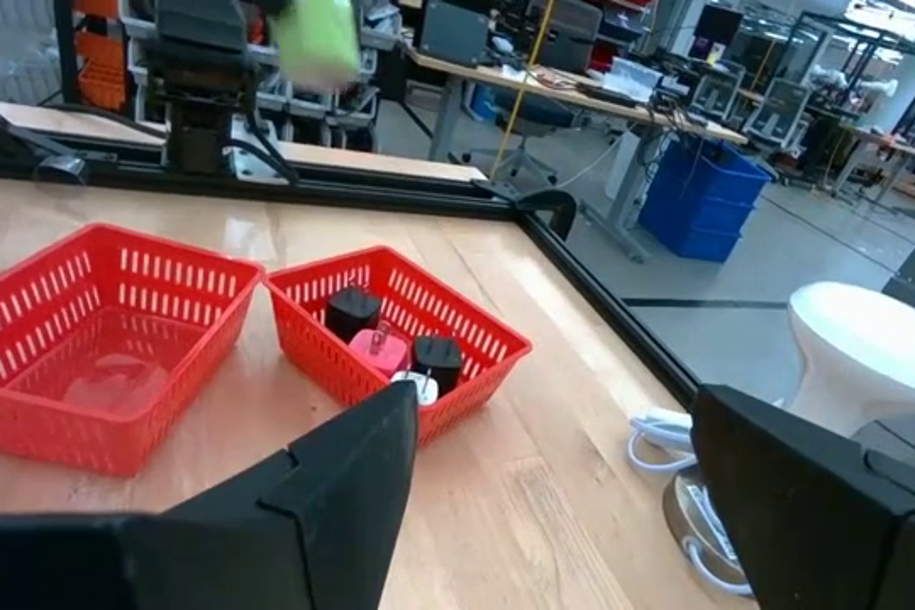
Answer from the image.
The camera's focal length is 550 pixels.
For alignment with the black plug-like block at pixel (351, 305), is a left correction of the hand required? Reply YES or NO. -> YES
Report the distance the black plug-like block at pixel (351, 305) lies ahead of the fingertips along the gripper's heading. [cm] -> 26.1 cm from the fingertips.
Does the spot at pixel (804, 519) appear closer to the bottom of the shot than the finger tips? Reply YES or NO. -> YES.
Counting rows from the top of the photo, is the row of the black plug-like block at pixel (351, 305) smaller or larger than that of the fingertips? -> The row number is smaller for the black plug-like block at pixel (351, 305).
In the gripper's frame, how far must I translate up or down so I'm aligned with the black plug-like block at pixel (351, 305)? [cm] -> Move 7.6 cm down.
